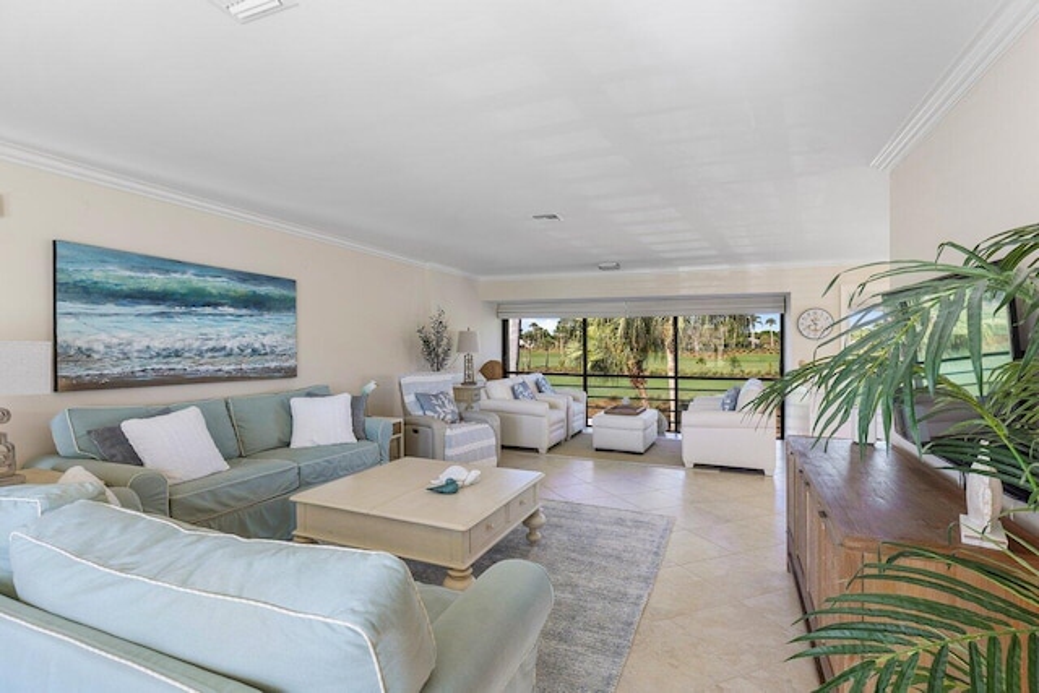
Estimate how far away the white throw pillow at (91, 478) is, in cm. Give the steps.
Opposite edges: (57, 480), (120, 504)
Physical size ≈ 27.4 cm
Size in the image = √((120 − 57)² + (504 − 480)²) = 67 px
Focal length ≈ 500 px
Depth = focal length × physical size / size in the image = 500 × 27.4 / 67 = 204.5 cm
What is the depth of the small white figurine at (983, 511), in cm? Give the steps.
Opposite edges: (977, 473), (984, 548)
Physical size ≈ 20.0 cm
Size in the image = √((984 − 977)² + (548 − 473)²) = 75 px
Depth = focal length × physical size / size in the image = 500 × 20.0 / 75 = 133.3 cm
